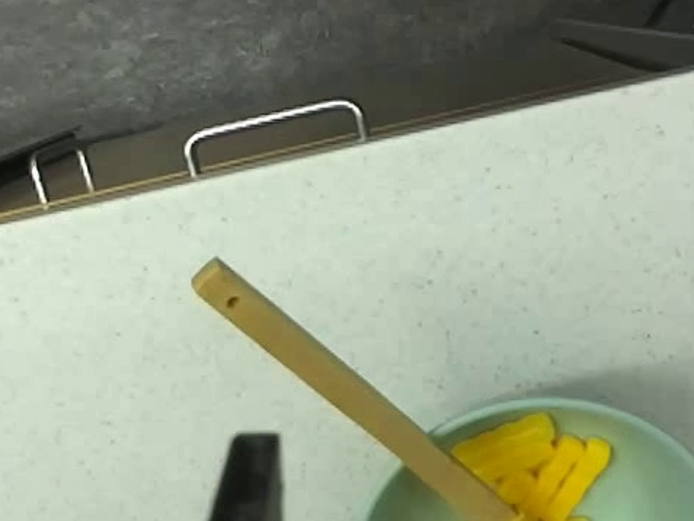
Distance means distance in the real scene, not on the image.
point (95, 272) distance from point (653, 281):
27 centimeters
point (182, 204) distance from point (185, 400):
10 centimeters
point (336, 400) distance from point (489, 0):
98 centimeters
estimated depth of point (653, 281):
50 centimeters
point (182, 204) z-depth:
52 centimeters
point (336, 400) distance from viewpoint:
39 centimeters
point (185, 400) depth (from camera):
54 centimeters
